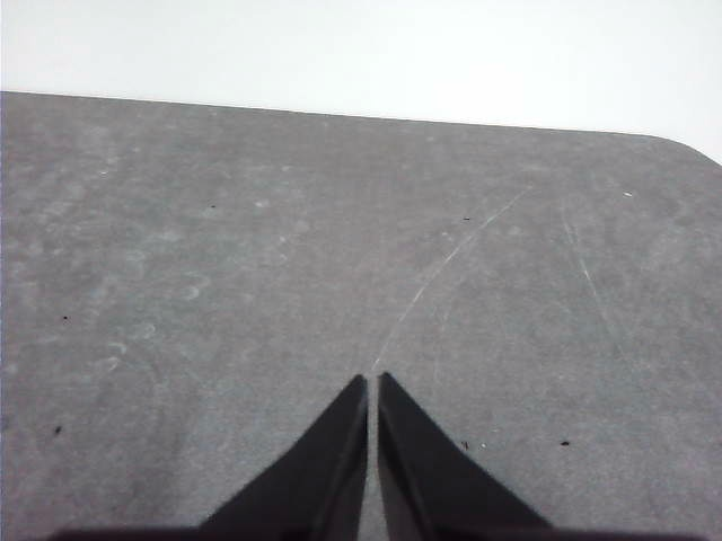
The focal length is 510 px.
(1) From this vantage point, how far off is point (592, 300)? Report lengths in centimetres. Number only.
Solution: 37.6
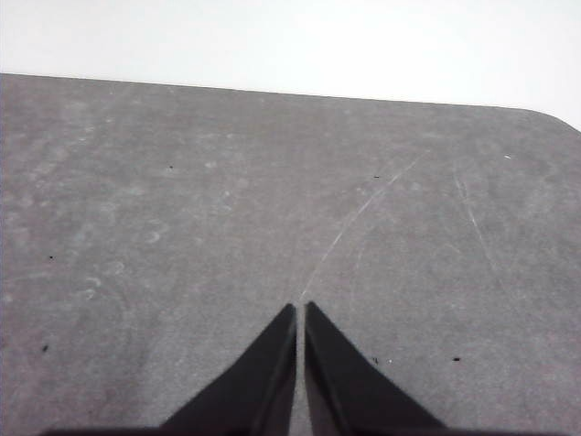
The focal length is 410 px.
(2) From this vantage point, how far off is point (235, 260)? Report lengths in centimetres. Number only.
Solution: 32.4
